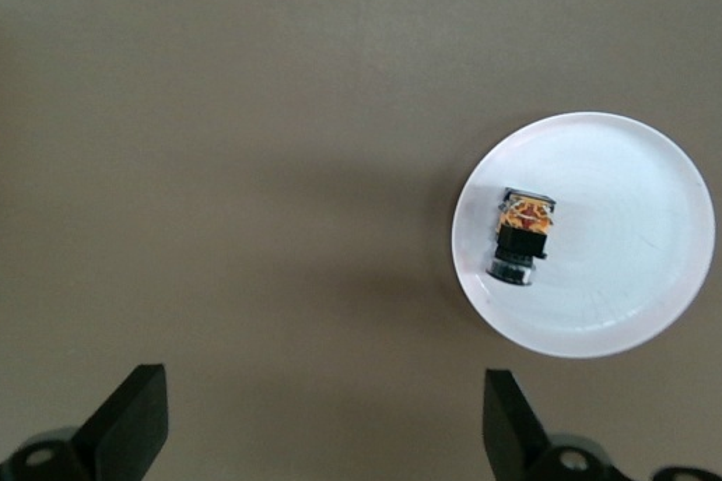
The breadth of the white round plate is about 7 inches.
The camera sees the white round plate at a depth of 16 inches.
